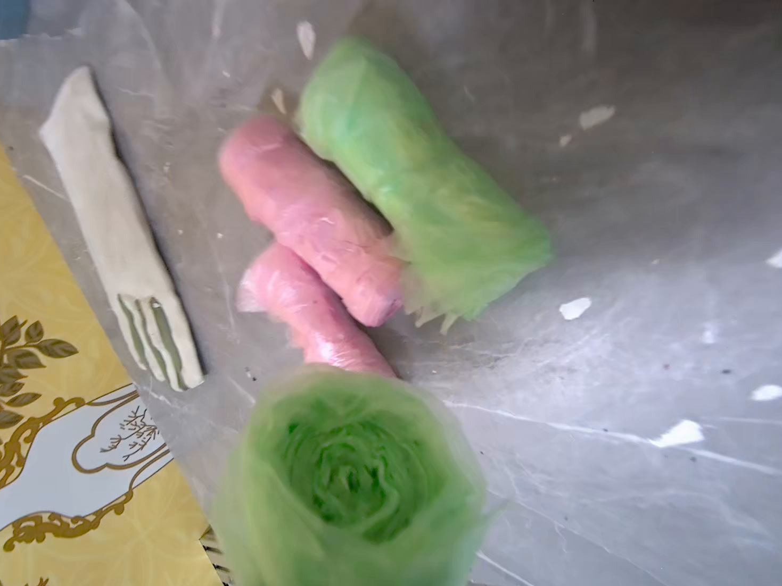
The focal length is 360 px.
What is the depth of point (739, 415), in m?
0.117
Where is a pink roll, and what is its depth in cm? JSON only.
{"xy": [297, 195], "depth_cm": 15.4}
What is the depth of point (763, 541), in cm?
12.4
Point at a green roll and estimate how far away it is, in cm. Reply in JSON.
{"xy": [471, 244], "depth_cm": 11.6}
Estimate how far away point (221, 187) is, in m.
0.230
